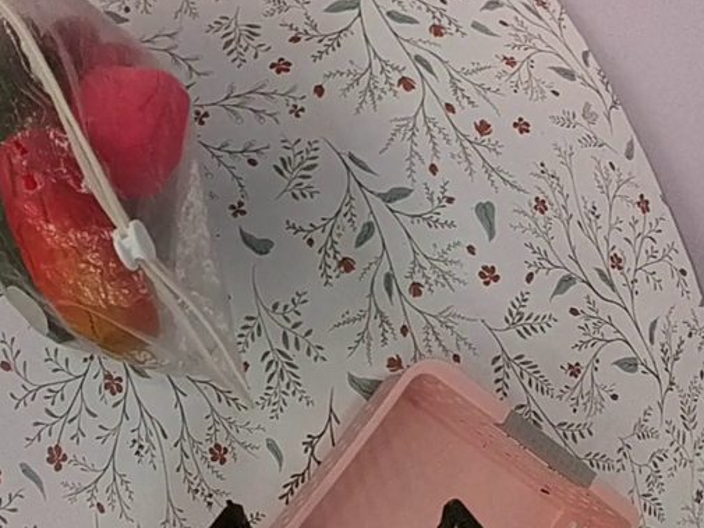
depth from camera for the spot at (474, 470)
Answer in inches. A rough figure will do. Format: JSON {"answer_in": 13}
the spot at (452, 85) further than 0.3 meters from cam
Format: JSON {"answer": true}
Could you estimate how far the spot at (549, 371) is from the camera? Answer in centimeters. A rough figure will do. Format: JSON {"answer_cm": 35}
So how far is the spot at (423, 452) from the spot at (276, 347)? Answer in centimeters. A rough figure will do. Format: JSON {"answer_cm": 13}
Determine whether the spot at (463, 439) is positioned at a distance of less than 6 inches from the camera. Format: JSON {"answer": false}
